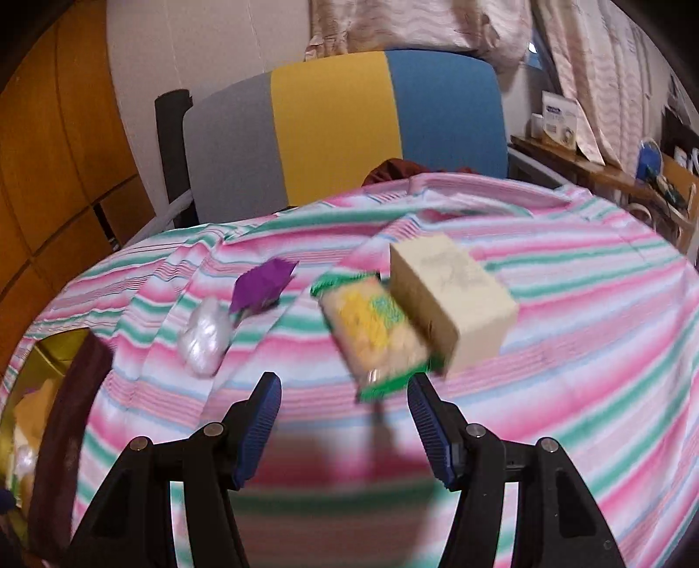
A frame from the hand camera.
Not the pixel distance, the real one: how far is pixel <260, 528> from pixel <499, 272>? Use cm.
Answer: about 28.5 cm
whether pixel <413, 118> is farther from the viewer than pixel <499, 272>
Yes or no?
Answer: yes
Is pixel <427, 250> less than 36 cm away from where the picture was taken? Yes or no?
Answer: yes
